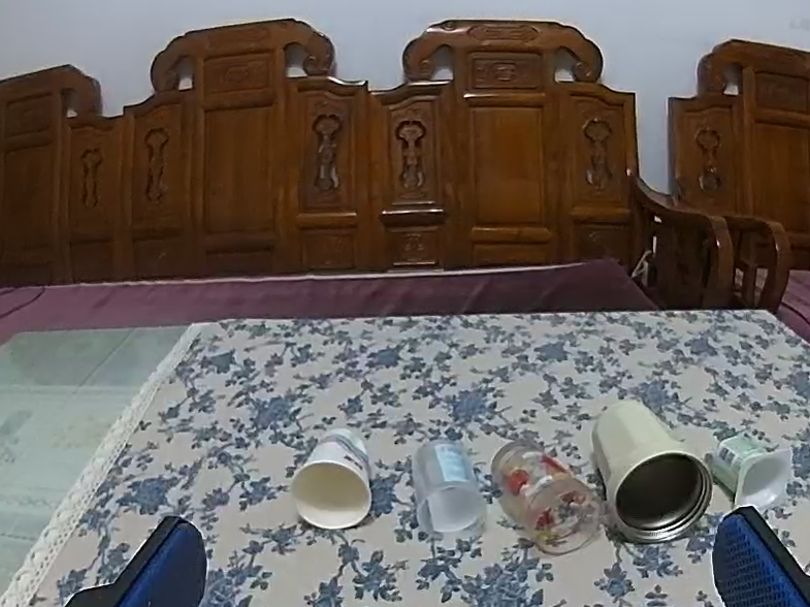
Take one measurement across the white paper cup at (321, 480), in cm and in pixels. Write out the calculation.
Actual size ≈ 7.1 cm
Opposite edges: (290, 482), (371, 477)
Apparent size = sqrt((371 - 290)^2 + (482 - 477)^2) = 81 px
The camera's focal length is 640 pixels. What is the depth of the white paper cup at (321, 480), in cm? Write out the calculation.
Depth = focal length * actual size / apparent size = 640 * 7.1 / 81 = 56.1 cm
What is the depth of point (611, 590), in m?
0.470
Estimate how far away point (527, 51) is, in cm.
153.5
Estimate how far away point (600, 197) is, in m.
1.619
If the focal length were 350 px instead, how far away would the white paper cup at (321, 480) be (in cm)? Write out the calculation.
Depth = focal length * actual size / apparent size = 350 * 7.1 / 81 = 30.7 cm
